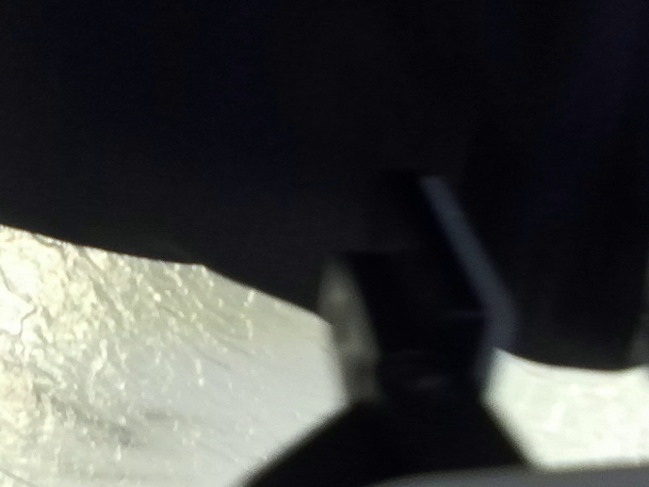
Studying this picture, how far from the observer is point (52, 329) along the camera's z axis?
25.4cm

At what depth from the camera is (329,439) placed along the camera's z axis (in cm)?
11.2

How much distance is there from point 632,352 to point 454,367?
3.75 inches

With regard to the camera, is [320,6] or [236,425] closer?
[320,6]

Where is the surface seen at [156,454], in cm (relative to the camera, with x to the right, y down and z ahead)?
(-4.2, 5.4, 25.5)

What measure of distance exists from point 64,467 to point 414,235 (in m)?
0.160

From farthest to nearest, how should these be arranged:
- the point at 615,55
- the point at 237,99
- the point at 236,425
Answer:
the point at 236,425, the point at 237,99, the point at 615,55

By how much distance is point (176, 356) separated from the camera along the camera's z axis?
24.9 centimetres

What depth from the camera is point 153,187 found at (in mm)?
218

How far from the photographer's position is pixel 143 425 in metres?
0.254

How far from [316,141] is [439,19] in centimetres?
3.3

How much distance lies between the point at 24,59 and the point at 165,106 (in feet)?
0.114

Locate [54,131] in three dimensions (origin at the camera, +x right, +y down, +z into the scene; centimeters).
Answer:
(-6.0, -2.5, 22.0)

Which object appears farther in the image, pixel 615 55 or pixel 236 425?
pixel 236 425

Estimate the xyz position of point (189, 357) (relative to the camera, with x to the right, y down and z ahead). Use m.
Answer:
(-0.033, 0.028, 0.249)

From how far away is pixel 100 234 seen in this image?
233 mm

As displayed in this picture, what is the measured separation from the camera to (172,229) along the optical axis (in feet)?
0.729

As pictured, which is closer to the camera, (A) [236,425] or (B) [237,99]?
(B) [237,99]

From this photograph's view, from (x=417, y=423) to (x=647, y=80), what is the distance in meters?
0.106

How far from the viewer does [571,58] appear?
19.0 cm

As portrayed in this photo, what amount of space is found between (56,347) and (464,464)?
0.573ft

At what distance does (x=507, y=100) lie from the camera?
19.5 cm

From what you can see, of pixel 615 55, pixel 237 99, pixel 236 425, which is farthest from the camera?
pixel 236 425
